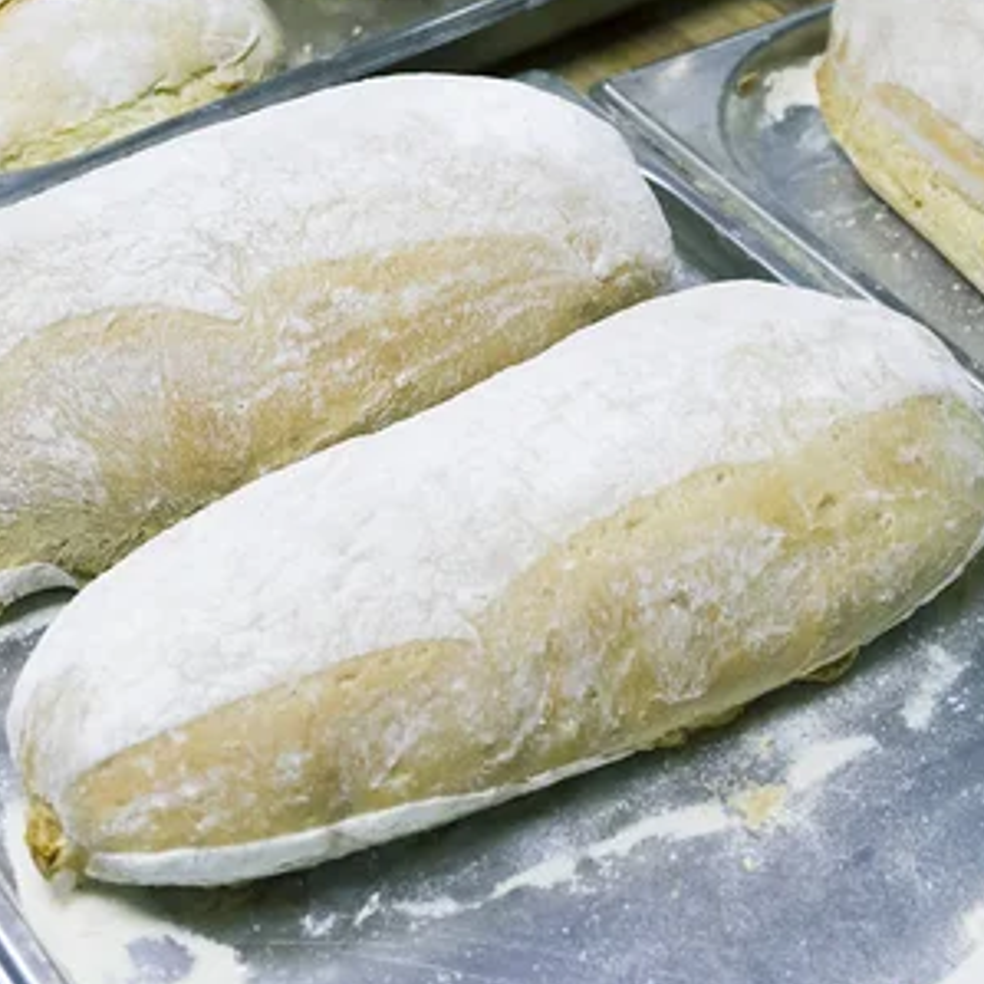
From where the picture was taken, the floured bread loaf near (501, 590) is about 89.8 centimetres away.
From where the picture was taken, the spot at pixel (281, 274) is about 98.3 centimetres away.
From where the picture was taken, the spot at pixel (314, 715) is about 87.3 centimetres away.
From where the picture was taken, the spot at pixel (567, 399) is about 94.2 centimetres away.
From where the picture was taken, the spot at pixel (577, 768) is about 91.3 centimetres away.
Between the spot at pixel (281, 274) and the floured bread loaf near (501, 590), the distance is 14.1 centimetres.
